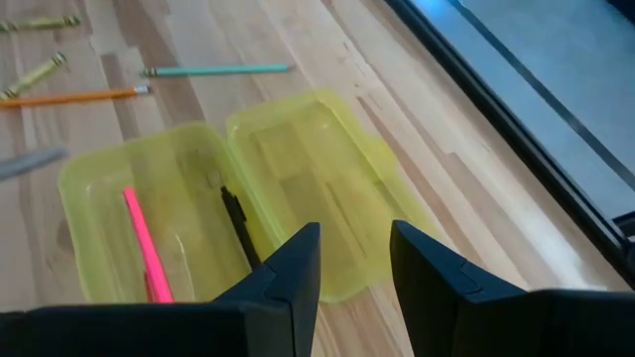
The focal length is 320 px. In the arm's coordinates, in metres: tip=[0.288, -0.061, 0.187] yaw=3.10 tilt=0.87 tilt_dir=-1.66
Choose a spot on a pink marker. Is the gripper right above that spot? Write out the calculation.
Pink marker: pixel (146, 244)
Where the gripper would land: (323, 309)
Error right in the image: about -0.160 m
Error up in the image: about 0.050 m
Image right, in the arm's axes = (cos(yaw), sin(yaw)) = (cos(3.10), sin(3.10)) = (-0.999, 0.042)
Image up, in the arm's axes = (-sin(yaw), cos(yaw)) = (-0.042, -0.999)
Move = error right * image right + error up * image up = -0.160 * (-0.999, 0.042) + 0.050 * (-0.042, -0.999) = (0.158, -0.057) m
Target = tip + move = (0.288, -0.061) + (0.158, -0.057) = (0.446, -0.118) m
Distance to move = sqrt(0.158^2 + (-0.057)^2) = 0.168 m
Lined up (within 0.02 m)? 0.168 >= 0.02, so no
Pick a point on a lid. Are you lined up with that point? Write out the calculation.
Lid: pixel (317, 173)
Where the gripper would land: (323, 309)
Error right in the image: about -0.006 m
Error up in the image: about 0.134 m
Image right, in the arm's axes = (cos(yaw), sin(yaw)) = (cos(3.10), sin(3.10)) = (-0.999, 0.042)
Image up, in the arm's axes = (-sin(yaw), cos(yaw)) = (-0.042, -0.999)
Move = error right * image right + error up * image up = -0.006 * (-0.999, 0.042) + 0.134 * (-0.042, -0.999) = (0.000, -0.134) m
Target = tip + move = (0.288, -0.061) + (0.000, -0.134) = (0.288, -0.195) m
Distance to move = sqrt(0.000^2 + (-0.134)^2) = 0.134 m
Lined up (within 0.02 m)? 0.134 >= 0.02, so no
